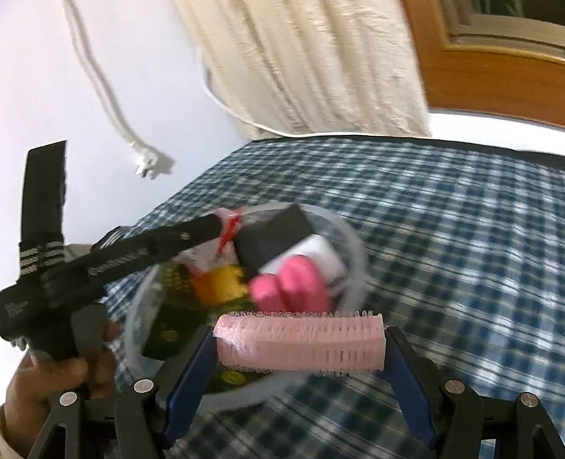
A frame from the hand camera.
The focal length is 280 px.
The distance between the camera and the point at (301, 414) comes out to 150 mm.
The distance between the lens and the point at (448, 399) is 58 mm.
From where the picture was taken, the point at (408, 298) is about 195 mm away.
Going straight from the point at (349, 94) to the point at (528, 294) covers 420 mm.
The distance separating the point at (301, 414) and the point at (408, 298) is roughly 117 mm.
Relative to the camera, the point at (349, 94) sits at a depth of 447 mm.
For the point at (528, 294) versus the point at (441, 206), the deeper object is the point at (441, 206).
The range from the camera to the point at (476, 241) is 213 mm.
